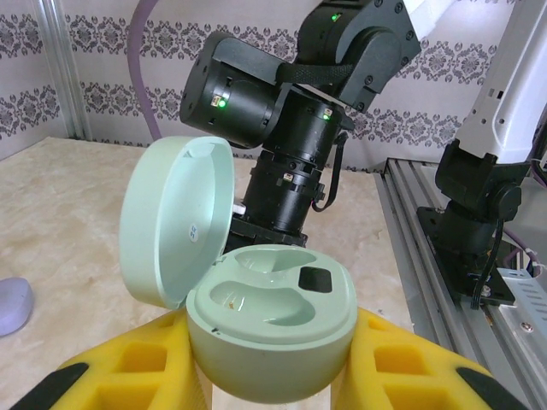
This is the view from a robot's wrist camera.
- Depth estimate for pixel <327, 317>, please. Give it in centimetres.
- 7.4 centimetres.
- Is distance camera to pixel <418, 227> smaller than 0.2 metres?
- No.
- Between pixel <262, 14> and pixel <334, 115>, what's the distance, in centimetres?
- 47.3 centimetres.
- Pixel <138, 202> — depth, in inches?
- 3.1 inches.
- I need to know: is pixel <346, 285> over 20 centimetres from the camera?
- No.
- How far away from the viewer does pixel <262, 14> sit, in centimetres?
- 63.0 centimetres.
